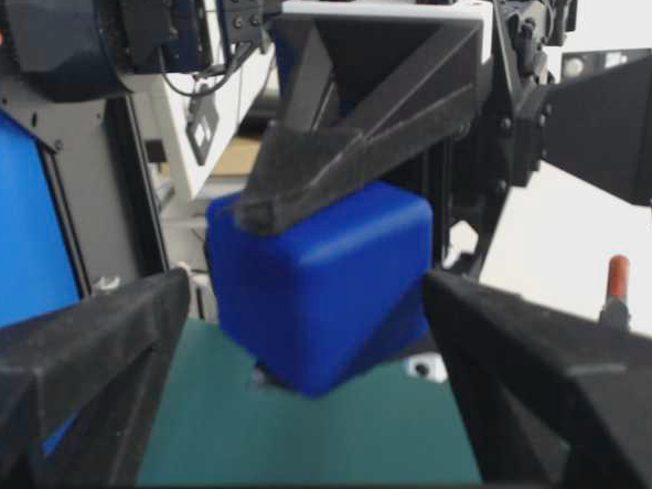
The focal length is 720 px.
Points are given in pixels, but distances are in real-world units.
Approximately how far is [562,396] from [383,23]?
0.132m

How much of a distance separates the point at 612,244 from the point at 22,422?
2.708 meters

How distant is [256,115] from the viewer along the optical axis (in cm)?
218.5

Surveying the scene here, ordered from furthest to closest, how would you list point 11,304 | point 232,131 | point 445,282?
point 232,131, point 11,304, point 445,282

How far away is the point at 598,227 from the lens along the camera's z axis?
8.397 feet

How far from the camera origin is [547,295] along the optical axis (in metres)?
2.659

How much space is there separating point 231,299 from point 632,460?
11.0 cm

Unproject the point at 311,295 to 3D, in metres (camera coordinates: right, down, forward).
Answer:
(-0.003, 0.011, 0.150)

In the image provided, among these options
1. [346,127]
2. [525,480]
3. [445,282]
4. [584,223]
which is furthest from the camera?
[584,223]

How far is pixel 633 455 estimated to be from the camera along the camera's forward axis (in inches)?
3.08

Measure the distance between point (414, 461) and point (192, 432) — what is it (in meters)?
0.212

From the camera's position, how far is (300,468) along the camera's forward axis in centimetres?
63.7

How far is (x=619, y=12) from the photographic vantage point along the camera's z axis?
2.394 meters

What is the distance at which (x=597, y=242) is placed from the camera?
2577mm

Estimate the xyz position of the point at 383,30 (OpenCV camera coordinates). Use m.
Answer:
(0.016, -0.059, 0.199)

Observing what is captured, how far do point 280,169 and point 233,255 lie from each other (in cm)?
2.3

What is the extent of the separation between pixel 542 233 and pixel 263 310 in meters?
2.552

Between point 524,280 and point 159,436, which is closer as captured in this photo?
point 159,436

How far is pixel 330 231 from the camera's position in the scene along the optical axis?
15.5 cm

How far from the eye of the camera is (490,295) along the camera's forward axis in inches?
5.10

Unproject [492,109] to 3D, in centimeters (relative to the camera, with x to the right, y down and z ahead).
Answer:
(5.5, -4.5, 23.9)

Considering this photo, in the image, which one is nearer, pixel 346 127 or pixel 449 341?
pixel 449 341

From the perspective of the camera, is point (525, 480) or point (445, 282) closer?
point (525, 480)
